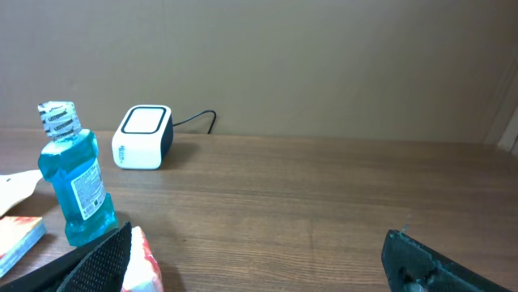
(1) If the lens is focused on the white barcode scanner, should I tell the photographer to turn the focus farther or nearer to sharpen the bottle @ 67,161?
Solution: nearer
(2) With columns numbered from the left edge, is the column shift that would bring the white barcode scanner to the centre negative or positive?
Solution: positive
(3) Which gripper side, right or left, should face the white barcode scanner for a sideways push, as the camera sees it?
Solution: left
